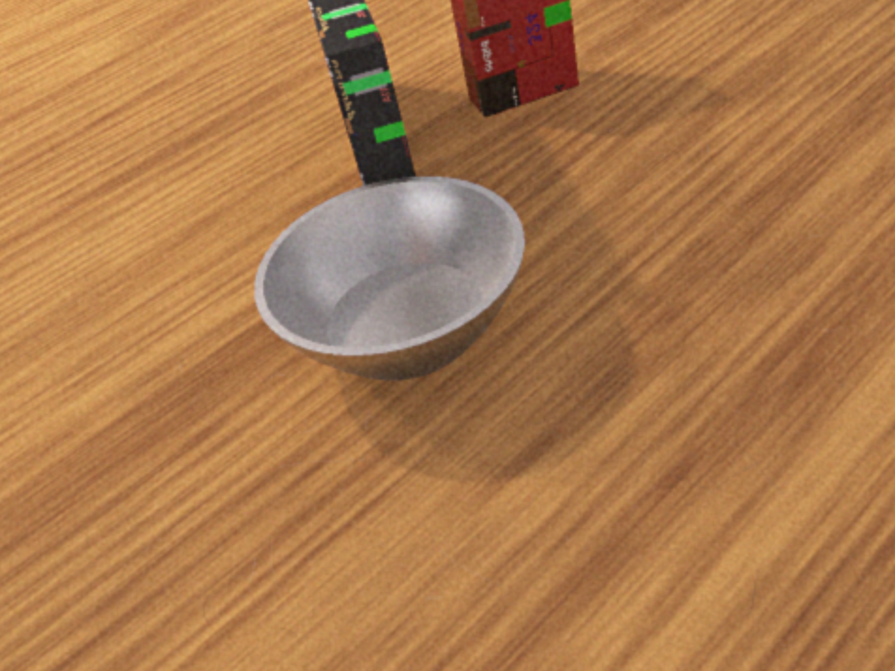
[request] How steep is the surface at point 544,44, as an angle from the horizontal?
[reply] 90 degrees.
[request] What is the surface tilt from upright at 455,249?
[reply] 35 degrees.
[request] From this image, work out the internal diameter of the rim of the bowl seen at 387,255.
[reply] 3.2 in.
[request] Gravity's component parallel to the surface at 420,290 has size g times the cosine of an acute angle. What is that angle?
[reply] 90 degrees.
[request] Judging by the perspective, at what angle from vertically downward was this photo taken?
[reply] 47 degrees.
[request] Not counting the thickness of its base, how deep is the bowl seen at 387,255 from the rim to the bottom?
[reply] 1.0 in.
